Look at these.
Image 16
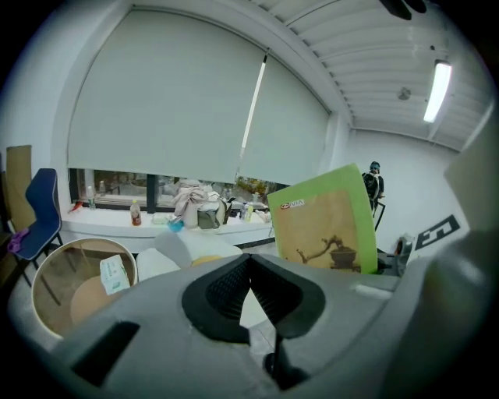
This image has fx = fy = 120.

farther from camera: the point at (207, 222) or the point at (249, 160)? The point at (249, 160) sits farther back.
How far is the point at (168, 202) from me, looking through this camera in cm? The camera is 112.3 cm from the point at (168, 202).
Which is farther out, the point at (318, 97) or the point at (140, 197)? I'd go with the point at (318, 97).
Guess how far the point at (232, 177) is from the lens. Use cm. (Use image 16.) It's about 125.6 cm away.
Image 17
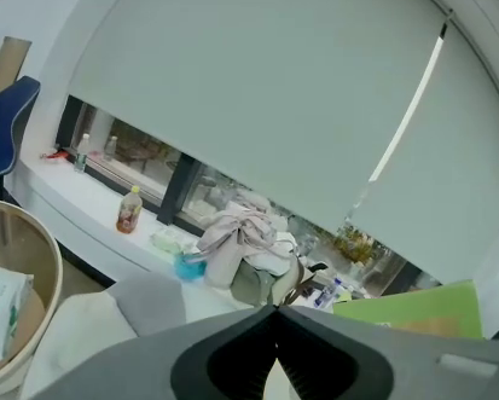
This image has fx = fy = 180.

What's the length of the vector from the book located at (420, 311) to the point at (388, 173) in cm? Around 91.1 cm.
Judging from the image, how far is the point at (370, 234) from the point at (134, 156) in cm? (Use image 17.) I get 149.8 cm.
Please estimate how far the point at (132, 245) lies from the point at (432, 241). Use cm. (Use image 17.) They're about 169.9 cm apart.
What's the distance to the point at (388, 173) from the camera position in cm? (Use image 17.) It's 78.5 cm away.
